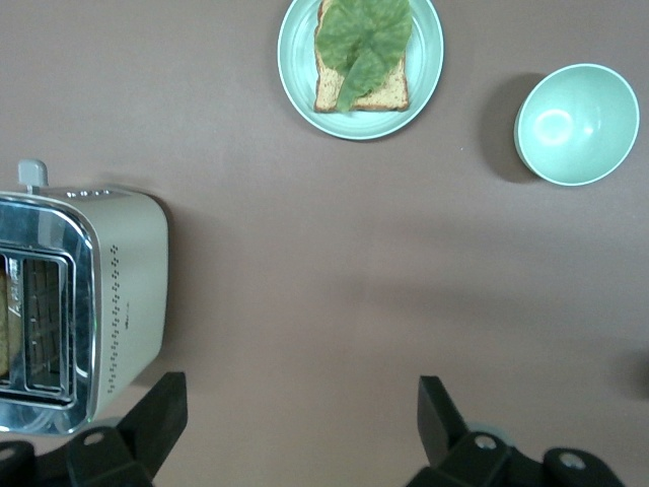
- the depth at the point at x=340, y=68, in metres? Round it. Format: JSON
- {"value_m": 0.47}
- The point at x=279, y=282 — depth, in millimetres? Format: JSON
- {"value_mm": 551}
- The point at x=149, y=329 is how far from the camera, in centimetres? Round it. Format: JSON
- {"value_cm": 51}
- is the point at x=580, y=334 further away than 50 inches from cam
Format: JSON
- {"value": false}
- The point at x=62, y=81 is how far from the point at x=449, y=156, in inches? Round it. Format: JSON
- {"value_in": 20}
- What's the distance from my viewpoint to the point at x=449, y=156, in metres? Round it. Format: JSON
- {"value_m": 0.51}
